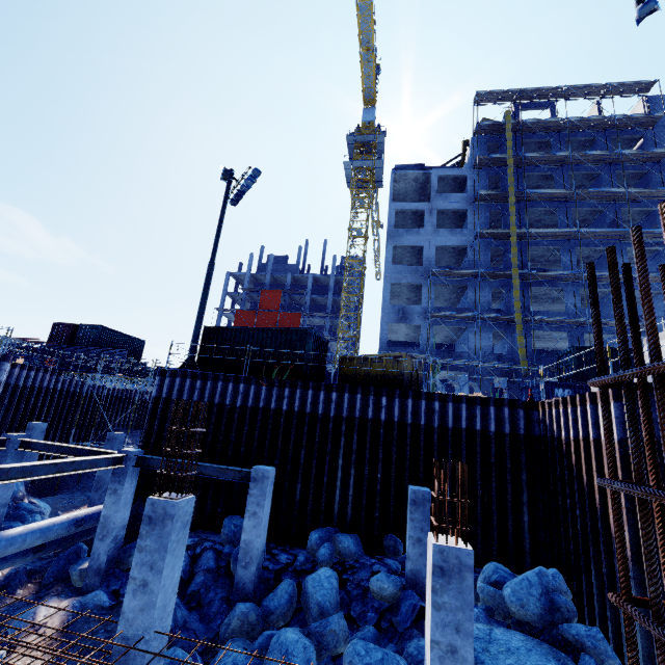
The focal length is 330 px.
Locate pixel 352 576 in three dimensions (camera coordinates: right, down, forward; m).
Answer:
(0.63, 7.56, 10.31)

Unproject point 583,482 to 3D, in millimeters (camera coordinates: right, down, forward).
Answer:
(7116, 4258, 9430)

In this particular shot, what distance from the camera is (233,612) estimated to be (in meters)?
8.80

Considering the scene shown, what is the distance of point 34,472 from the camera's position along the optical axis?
861 centimetres

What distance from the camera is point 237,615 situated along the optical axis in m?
8.67

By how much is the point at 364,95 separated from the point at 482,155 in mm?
28652

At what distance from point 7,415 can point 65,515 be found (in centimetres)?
1310

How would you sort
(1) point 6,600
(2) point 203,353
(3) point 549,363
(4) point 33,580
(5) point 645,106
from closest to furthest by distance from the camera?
1. (1) point 6,600
2. (4) point 33,580
3. (2) point 203,353
4. (3) point 549,363
5. (5) point 645,106

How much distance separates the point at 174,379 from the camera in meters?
14.9

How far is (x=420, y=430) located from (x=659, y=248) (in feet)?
103

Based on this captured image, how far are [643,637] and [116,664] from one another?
1012cm

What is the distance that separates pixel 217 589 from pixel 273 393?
656 cm

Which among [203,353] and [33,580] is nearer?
[33,580]

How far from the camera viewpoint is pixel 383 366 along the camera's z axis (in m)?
14.8

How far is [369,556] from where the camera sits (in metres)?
11.1

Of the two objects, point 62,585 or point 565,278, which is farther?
point 565,278

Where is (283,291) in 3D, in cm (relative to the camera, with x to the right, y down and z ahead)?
(-871, -724, 5869)

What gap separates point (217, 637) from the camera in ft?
28.6

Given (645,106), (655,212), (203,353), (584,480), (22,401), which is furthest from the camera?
(645,106)

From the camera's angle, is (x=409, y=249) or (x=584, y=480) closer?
(x=584, y=480)

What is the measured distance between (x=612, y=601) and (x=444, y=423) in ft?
39.9

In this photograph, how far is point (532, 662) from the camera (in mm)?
6297

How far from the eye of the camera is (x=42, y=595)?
34.9 ft
